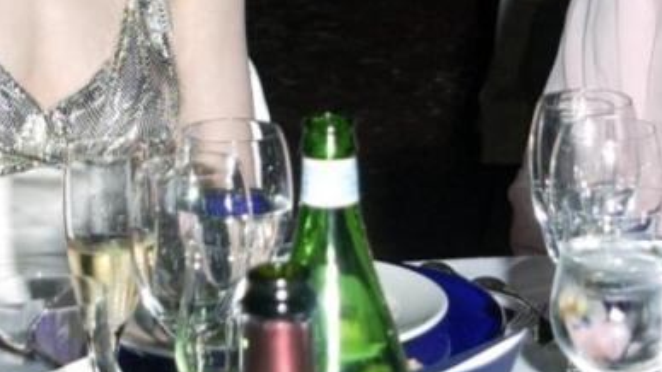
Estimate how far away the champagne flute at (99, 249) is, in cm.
205.3
